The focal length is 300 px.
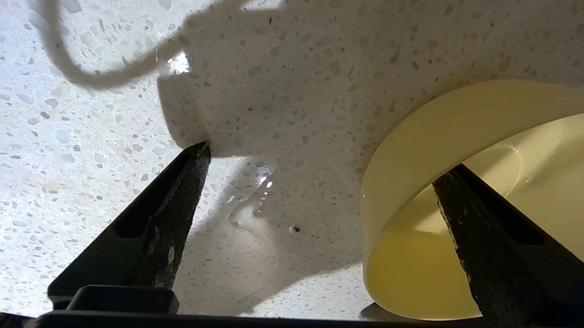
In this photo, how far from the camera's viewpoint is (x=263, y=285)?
0.667ft

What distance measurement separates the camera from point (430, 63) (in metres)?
0.116

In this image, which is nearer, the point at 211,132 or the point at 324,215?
the point at 211,132

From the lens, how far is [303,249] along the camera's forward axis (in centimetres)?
18.2

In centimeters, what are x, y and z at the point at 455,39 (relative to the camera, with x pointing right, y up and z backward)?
(6.0, 4.8, -11.2)

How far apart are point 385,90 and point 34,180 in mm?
157

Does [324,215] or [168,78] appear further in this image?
[324,215]

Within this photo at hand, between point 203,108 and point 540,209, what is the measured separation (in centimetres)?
16.6

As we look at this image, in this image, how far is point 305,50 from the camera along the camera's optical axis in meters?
0.108

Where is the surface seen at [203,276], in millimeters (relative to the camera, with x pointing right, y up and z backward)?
(-57, -69, -189)

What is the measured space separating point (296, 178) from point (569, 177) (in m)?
0.130

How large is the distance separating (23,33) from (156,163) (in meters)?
0.060

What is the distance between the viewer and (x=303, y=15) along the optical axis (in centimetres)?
10.1

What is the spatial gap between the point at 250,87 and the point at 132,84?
0.139ft

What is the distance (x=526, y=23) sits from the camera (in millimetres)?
112

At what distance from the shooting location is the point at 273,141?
0.429ft

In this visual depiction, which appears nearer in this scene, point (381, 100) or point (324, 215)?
point (381, 100)

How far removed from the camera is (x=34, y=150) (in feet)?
0.400

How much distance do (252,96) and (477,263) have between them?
94 mm

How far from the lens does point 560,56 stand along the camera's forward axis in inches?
4.77

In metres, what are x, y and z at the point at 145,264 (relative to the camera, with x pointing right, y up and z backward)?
(-0.035, -0.023, -0.070)
